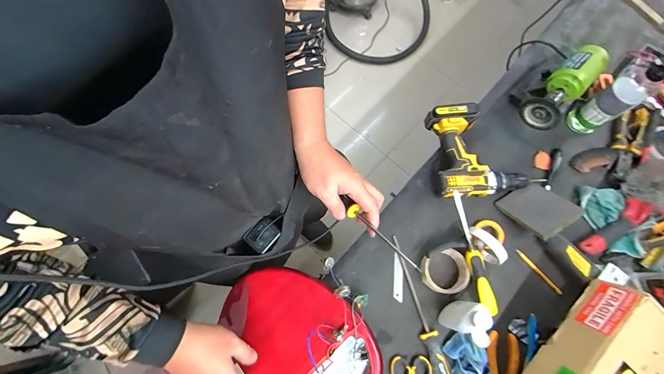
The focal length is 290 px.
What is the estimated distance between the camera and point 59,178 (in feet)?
0.60

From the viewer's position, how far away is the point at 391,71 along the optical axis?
5.495ft

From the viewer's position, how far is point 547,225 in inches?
22.52

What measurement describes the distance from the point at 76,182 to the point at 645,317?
0.68 m

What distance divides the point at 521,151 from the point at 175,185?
74.3cm

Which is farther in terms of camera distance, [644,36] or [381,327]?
[644,36]

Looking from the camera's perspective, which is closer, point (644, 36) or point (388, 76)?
point (644, 36)

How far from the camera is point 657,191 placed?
0.56 m

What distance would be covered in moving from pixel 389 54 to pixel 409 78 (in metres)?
0.21

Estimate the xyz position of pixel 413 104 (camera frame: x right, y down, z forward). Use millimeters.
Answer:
(457, -461, 1614)

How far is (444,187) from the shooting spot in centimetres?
62.3

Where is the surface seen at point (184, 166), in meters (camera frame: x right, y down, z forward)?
(-0.109, -0.015, 0.214)

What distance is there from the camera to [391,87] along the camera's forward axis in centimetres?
164.8

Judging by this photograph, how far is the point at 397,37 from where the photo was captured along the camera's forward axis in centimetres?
172.4

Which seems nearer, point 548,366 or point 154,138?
point 154,138

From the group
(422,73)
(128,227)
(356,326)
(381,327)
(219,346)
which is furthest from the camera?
(422,73)

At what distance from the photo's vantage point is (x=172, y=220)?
28.9cm

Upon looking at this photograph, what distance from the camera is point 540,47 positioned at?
778 millimetres

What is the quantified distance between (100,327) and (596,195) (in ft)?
2.92

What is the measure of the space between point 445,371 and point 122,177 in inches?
23.54

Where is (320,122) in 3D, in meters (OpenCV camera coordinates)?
(-0.017, -0.099, 0.441)

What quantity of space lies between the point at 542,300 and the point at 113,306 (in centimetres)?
73.7

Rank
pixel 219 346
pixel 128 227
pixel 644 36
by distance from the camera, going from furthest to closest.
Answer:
pixel 644 36 → pixel 219 346 → pixel 128 227
